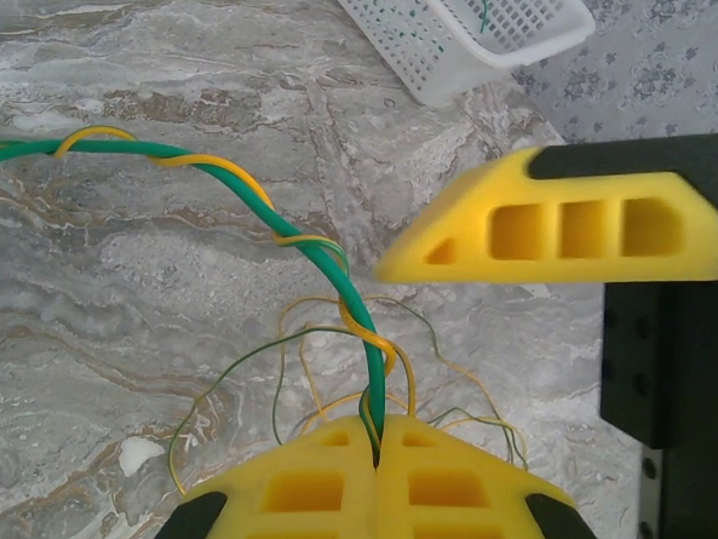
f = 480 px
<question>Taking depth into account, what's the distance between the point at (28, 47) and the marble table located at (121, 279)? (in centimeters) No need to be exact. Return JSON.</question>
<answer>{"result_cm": 18}</answer>
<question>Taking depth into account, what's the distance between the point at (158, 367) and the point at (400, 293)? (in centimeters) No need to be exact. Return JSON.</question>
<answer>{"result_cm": 18}</answer>
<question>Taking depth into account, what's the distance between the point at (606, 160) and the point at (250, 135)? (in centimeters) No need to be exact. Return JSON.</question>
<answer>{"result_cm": 34}</answer>
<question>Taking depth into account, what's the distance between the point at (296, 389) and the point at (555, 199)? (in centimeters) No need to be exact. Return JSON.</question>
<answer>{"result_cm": 25}</answer>
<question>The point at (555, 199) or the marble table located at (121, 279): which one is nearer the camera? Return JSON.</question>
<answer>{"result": "point at (555, 199)"}</answer>
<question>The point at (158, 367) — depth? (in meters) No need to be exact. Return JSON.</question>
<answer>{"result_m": 0.28}</answer>
